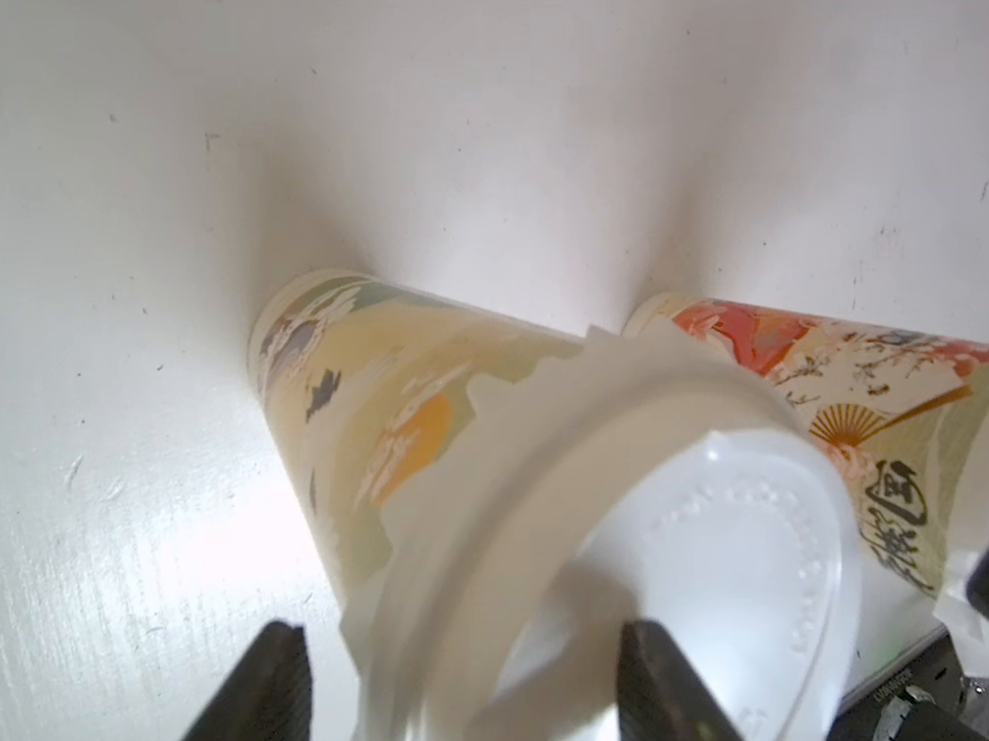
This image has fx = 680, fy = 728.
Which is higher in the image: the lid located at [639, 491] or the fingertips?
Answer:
the lid located at [639, 491]
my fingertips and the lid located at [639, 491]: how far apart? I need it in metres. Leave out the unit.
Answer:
0.033
